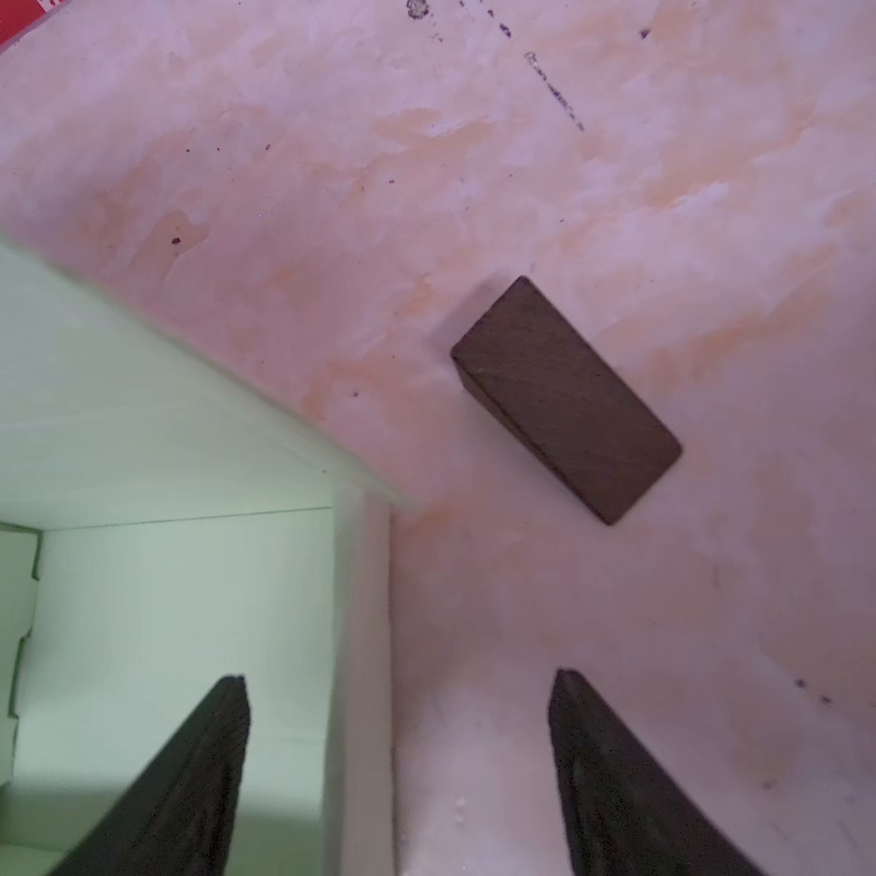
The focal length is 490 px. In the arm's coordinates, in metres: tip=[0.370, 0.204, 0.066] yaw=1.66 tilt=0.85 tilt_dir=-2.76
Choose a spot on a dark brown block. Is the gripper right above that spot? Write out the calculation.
Dark brown block: pixel (566, 398)
Going straight down, the gripper lands at: (445, 675)
Error right in the picture ≈ 0.040 m
Error up in the picture ≈ 0.069 m
Picture right, in the arm's axes = (cos(yaw), sin(yaw)) = (cos(1.66), sin(1.66)) = (-0.089, 0.996)
Picture up, in the arm's axes = (-sin(yaw), cos(yaw)) = (-0.996, -0.089)
Move = error right × picture right + error up × picture up = 0.040 × (-0.089, 0.996) + 0.069 × (-0.996, -0.089) = (-0.072, 0.034) m
Target = tip + move = (0.370, 0.204) + (-0.072, 0.034) = (0.298, 0.238) m
Distance to move = √((-0.072)² + 0.034²) = 0.080 m
Lined up (within 0.02 m)? 0.080 ≥ 0.02, so no
